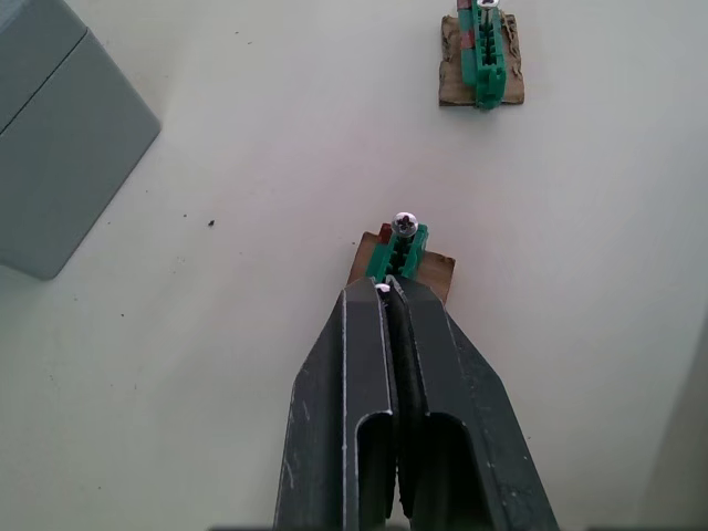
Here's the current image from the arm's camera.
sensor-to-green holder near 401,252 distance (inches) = 4.5
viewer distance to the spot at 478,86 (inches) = 5.5
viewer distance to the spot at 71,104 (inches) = 4.9
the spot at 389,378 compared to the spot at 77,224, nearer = spot at 389,378
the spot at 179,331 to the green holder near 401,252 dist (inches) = 2.9
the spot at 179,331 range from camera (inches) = 5.3
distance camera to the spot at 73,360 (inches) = 5.4
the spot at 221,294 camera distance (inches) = 5.4
